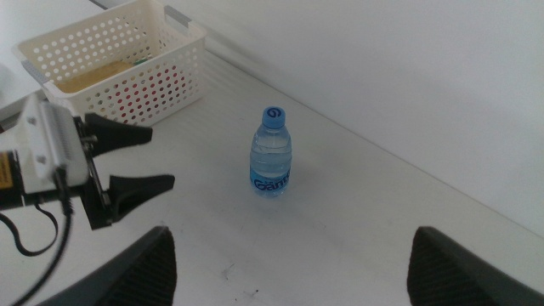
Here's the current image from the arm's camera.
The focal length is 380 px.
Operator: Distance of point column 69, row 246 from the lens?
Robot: 542 mm
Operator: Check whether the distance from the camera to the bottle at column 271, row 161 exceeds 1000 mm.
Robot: no
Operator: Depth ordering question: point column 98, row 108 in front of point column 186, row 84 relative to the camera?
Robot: yes
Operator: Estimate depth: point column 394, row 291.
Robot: 534 mm
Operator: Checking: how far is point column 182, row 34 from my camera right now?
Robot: 727 mm
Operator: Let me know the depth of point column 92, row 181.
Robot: 370 mm
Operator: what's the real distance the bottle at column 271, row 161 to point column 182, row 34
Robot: 335 mm
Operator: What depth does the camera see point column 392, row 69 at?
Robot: 609 mm
